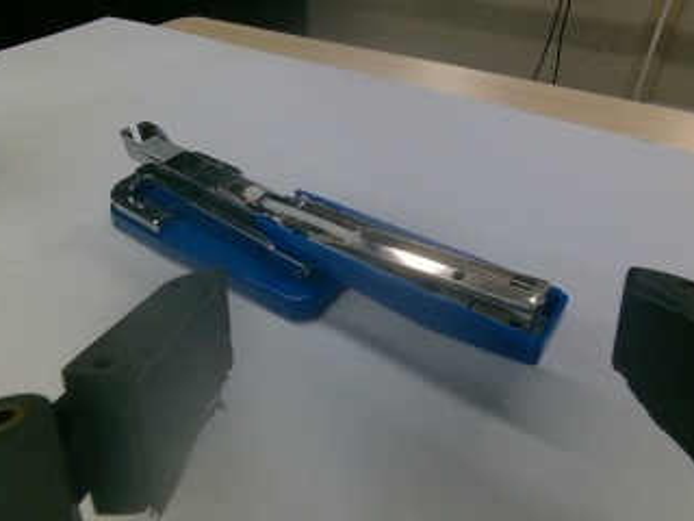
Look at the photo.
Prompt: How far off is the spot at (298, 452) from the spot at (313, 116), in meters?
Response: It's about 0.229 meters.

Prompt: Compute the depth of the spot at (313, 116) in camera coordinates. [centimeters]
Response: 31.6 centimeters.

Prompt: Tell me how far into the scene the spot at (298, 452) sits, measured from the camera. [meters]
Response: Close to 0.147 meters.

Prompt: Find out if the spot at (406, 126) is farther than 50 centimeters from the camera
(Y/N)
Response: N

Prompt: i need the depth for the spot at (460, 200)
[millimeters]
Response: I'd estimate 236 millimeters.

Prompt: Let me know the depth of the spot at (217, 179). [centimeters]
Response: Maybe 21.3 centimeters.

